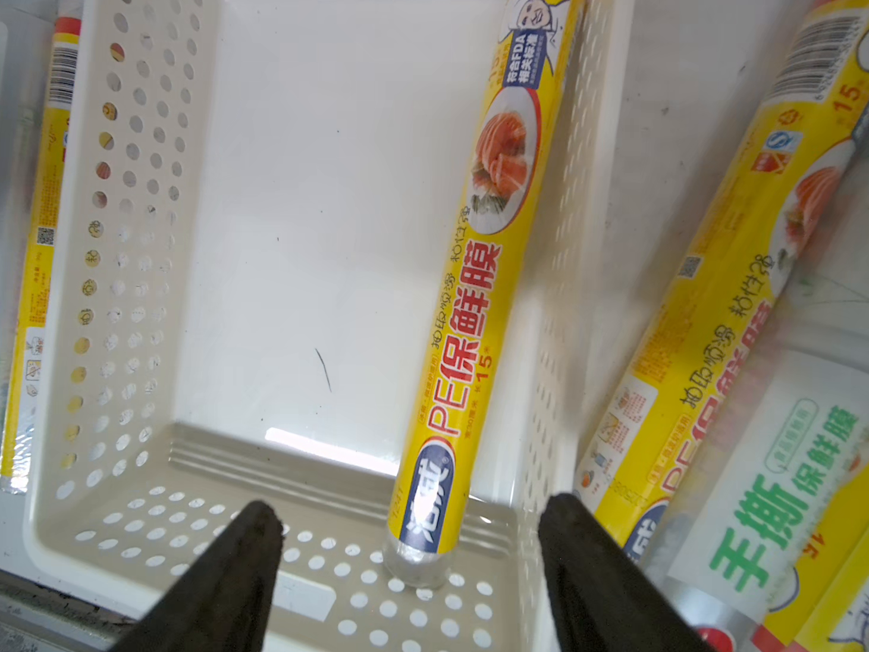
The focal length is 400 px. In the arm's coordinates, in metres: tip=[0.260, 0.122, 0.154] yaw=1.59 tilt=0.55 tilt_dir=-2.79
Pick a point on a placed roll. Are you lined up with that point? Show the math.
Placed roll: pixel (484, 282)
Spot straight below the gripper: (441, 420)
Offset right in the picture ≈ 0.022 m
Offset up in the picture ≈ 0.065 m
Picture right, in the arm's axes = (cos(yaw), sin(yaw)) = (cos(1.59), sin(1.59)) = (-0.019, 1.000)
Picture up, in the arm's axes = (-sin(yaw), cos(yaw)) = (-1.000, -0.019)
Move = offset right * picture right + offset up * picture up = 0.022 * (-0.019, 1.000) + 0.065 * (-1.000, -0.019) = (-0.065, 0.021) m
Goal = tip + move = (0.260, 0.122) + (-0.065, 0.021) = (0.195, 0.143) m
Distance to move = sqrt((-0.065)^2 + 0.021^2) = 0.068 m
Lined up (within 0.02 m)? 0.068 >= 0.02, so no
